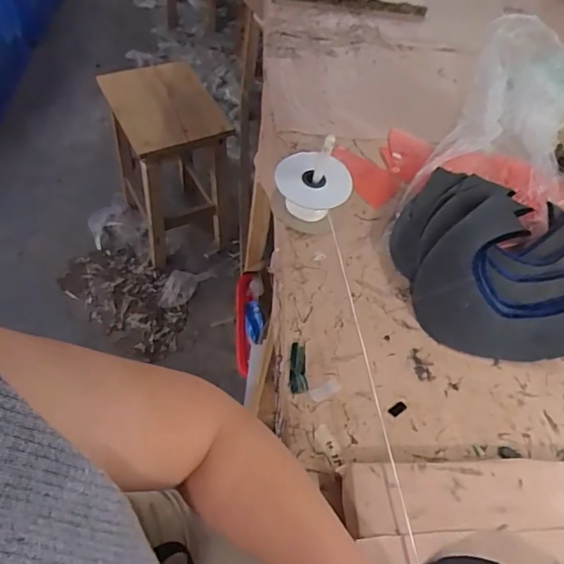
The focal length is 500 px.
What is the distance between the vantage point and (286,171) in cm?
59.8

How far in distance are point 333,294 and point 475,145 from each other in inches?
11.76

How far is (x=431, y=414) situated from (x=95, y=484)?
337mm

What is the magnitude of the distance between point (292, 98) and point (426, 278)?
35.3cm

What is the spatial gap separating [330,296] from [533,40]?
1.456 ft

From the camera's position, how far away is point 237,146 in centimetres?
167.0

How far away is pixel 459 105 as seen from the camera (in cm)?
76.2

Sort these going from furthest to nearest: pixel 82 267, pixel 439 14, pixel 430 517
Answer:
pixel 82 267 → pixel 439 14 → pixel 430 517

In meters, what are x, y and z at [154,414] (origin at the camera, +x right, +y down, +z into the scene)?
(-0.086, 0.089, 0.336)

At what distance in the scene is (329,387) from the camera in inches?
19.73

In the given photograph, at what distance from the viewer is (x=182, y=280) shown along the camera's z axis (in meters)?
1.385

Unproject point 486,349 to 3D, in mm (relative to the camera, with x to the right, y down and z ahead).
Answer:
(221, 73, 541)

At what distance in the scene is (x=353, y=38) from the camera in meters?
0.875

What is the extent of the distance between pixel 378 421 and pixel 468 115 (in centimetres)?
47.2

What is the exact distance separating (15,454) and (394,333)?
0.400 m

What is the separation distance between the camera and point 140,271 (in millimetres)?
1404

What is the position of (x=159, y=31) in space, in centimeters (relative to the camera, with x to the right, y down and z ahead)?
(-51.1, -104.4, 208.2)

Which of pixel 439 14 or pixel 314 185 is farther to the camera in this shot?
pixel 439 14

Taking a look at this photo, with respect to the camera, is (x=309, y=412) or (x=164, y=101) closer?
(x=309, y=412)

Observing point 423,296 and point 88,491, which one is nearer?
point 88,491

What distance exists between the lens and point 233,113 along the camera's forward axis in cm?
184.9

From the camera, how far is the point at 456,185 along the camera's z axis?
63.2 centimetres

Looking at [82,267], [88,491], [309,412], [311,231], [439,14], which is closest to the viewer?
[88,491]
